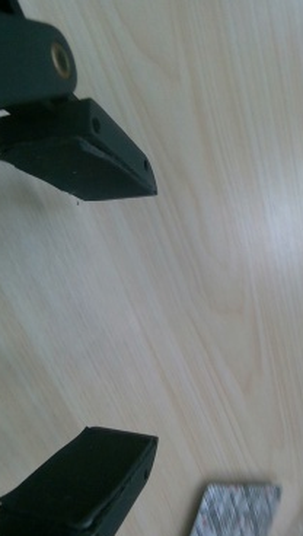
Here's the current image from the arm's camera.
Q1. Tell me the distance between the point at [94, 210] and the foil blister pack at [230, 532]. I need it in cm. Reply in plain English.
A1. About 20.8 centimeters, straight-line.

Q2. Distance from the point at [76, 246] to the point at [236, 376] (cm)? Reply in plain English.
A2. 12.7 centimeters or so.

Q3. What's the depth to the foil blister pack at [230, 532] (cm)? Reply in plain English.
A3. Approximately 18.5 centimeters.

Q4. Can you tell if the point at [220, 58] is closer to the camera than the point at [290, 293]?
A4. Yes

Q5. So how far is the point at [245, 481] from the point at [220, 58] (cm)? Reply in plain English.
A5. About 25.6 centimeters apart.

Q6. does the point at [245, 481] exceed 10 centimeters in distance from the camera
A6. Yes

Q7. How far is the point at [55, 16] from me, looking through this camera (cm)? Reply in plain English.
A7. The camera is 11.9 centimeters from the point at [55, 16].

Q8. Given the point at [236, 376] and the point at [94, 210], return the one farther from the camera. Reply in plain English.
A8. the point at [236, 376]

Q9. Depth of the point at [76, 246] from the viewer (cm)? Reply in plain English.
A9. I'd say 13.0 centimeters.

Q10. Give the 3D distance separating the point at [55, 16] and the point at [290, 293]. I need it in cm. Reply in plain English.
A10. Just about 19.3 centimeters.

